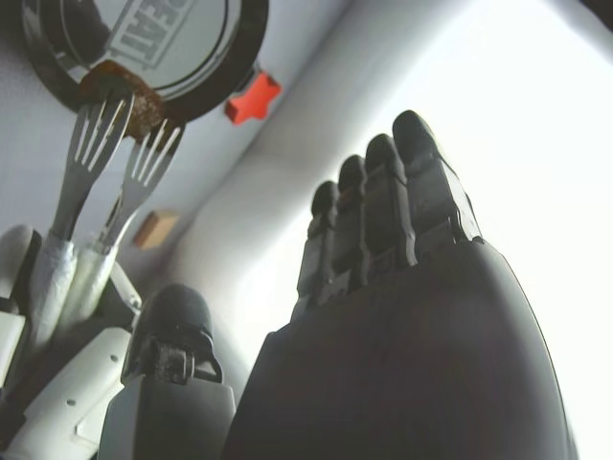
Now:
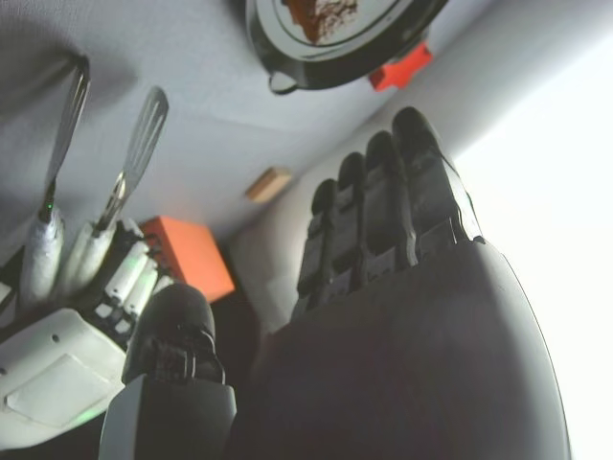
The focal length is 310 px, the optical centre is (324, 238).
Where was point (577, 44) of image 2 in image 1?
[402, 61]
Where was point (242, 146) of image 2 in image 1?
[105, 194]
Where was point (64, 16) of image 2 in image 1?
out of view
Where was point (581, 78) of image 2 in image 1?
[413, 89]
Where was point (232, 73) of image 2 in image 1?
[57, 125]
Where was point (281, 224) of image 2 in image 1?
[185, 267]
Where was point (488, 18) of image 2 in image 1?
[325, 48]
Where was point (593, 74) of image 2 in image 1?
[422, 84]
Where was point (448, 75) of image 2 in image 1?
[305, 102]
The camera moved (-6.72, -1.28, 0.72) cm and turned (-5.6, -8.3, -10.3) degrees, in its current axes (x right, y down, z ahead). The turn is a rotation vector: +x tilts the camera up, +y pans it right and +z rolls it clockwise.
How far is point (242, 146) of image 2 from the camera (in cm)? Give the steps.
Same point in image 1: (105, 194)
Lens distortion: small
With the camera's turn undone = (105, 194) rotated by (5.6, 8.3, 10.3) degrees = (175, 135)
Parallax in x = 175 - 242 = -67 px
Pixels from centre = 175 - 324 = -149 px
Depth = (focal length · move right - pixels from centre · move ahead) / parallax = (310 · (-6.72) - (-149) · 0.72) / (-67) = (-2083.2 - (-107.28)) / (-67) = -1975.92 / (-67) = 29.5 cm
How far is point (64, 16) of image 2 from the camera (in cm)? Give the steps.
Same point in image 1: out of view, so can't triangulate
Depth ≈ 13.4 cm
